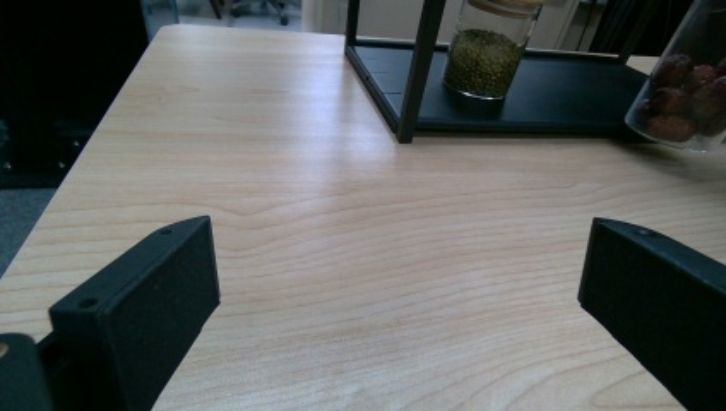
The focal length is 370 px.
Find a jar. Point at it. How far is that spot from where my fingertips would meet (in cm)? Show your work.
Where the fingertips would meet: pixel (394, 230), depth ≈ 11.4 cm
Jar: pixel (495, 24), depth ≈ 30.2 cm
Ahead = object depth - fingertip depth = 30.2 - 11.4 = 18.8 cm
Right of the fingertips ≈ 9.9 cm
Down from the fingertips ≈ -15.6 cm
Total distance = √(ahead² + right² + down²) = √(18.8² + 9.9² + (-15.6)²) = 26.4 cm
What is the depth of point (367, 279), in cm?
16.7
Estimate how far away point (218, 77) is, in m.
0.322
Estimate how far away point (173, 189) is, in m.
0.199
